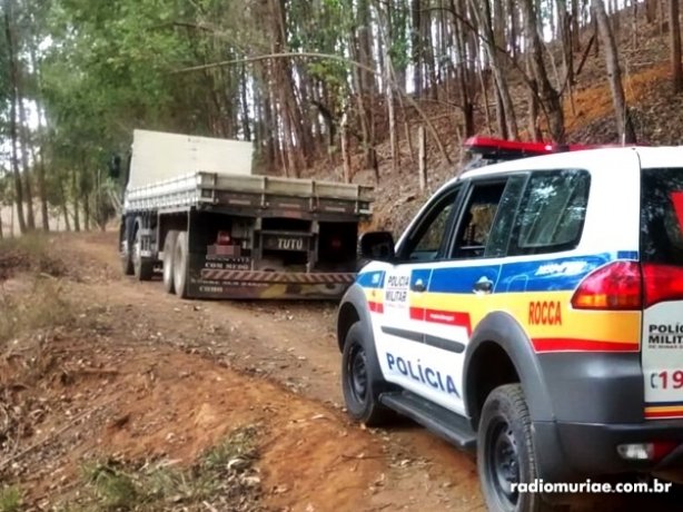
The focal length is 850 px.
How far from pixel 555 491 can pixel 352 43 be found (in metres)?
17.2

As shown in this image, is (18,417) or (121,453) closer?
(121,453)

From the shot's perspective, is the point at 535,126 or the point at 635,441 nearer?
the point at 635,441

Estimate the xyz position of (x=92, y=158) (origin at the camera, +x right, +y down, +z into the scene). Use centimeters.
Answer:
(-1120, -438, 3831)

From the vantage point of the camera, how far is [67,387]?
8523 millimetres

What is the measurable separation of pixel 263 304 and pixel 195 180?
2.16 m

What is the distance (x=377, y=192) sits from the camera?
63.0ft

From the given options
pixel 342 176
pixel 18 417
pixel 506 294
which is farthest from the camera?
pixel 342 176

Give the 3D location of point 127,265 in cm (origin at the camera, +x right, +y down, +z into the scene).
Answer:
(-449, 20, 1784)

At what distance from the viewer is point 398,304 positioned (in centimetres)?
541

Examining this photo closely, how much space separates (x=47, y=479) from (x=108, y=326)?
9.76 feet

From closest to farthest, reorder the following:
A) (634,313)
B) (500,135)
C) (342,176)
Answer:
(634,313) → (500,135) → (342,176)

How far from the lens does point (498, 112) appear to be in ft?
39.9

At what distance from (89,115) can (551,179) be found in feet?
93.1

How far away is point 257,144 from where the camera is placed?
104 feet

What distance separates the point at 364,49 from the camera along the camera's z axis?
2069cm

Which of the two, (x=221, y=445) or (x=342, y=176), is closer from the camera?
(x=221, y=445)

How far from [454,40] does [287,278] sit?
11847 millimetres

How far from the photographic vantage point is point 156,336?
9711 mm

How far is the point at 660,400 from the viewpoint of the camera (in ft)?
10.9

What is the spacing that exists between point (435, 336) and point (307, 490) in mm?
1363

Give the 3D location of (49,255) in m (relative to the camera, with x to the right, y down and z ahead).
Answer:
(-6.87, -0.01, 20.00)

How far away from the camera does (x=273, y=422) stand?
6.36 metres
